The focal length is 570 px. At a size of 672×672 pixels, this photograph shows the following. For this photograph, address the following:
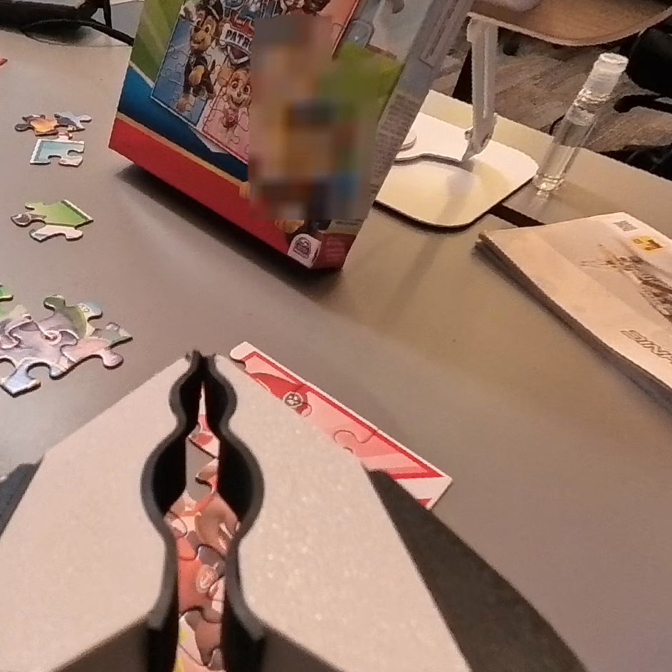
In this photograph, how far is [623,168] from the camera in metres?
0.56

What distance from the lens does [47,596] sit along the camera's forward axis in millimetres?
62

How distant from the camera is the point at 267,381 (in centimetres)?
27.5

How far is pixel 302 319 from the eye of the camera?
0.32 metres
